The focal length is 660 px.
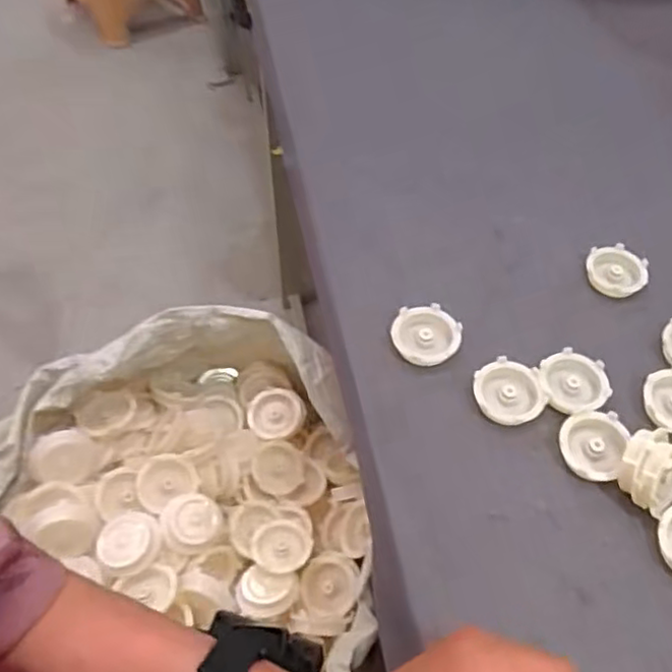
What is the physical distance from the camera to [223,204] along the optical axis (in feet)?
6.705

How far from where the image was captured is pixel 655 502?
1.471 ft

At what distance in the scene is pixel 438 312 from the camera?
58.0 cm

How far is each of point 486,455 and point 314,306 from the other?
3.328 ft

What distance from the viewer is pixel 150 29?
236.4cm

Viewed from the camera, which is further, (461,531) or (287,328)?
(287,328)

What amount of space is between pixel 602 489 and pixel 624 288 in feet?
0.700

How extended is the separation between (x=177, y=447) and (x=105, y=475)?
71 mm

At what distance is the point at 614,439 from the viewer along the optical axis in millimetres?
499

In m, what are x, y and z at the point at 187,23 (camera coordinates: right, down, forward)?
(-0.486, -1.058, 2.338)

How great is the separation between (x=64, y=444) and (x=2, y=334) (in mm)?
1027

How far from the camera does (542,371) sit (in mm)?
534

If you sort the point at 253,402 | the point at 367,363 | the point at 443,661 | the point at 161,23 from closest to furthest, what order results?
the point at 443,661 → the point at 367,363 → the point at 253,402 → the point at 161,23

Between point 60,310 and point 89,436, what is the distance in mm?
955

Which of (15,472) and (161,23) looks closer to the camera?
(15,472)

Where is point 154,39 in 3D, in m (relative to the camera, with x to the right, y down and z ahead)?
(-0.602, -1.012, 2.368)

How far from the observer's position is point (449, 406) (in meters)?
0.529

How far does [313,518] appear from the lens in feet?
2.408

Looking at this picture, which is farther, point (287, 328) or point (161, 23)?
point (161, 23)

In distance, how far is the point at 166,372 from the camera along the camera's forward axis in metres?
0.800

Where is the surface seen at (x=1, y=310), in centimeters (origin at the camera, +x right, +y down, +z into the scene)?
(-72.6, -5.5, 158.9)

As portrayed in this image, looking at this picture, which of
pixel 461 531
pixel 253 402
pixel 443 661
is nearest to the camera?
pixel 443 661

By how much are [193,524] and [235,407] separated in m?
0.161
